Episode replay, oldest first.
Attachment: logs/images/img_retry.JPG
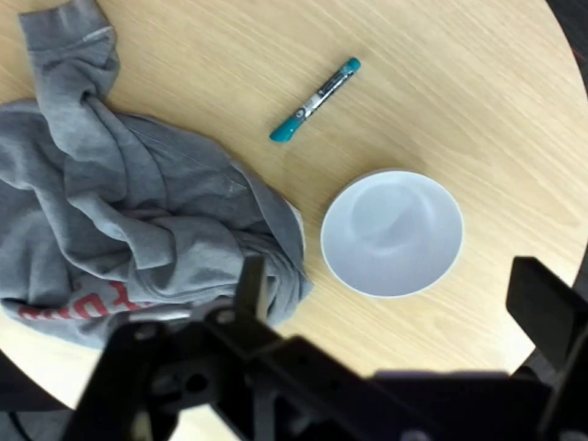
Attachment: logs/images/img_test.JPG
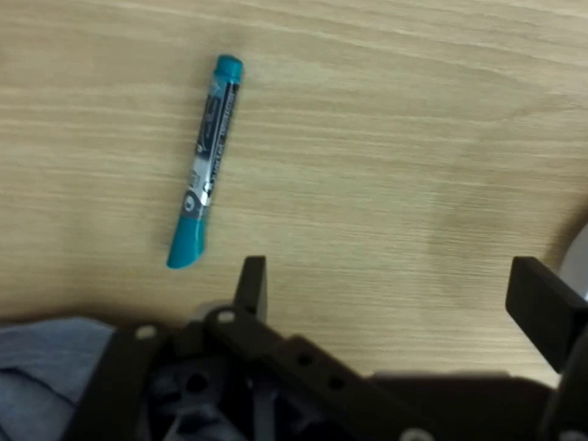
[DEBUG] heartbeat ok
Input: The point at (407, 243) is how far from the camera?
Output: Approx. 11.9 inches
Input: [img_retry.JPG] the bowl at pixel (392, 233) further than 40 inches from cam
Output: No
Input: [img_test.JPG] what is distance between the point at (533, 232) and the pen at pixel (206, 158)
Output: Approx. 8.6 inches
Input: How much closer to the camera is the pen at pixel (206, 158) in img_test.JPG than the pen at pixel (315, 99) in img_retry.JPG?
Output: 10.1 inches
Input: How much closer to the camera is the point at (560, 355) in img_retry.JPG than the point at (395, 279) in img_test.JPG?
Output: 7.2 inches
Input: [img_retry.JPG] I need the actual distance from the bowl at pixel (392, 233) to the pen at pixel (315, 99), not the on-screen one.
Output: Approx. 7.9 inches
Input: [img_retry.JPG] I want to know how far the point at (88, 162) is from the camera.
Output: Approx. 20.9 inches
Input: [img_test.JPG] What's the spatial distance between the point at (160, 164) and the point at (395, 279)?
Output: Approx. 6.9 inches
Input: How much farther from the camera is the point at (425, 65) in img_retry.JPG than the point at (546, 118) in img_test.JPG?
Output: 9.6 inches
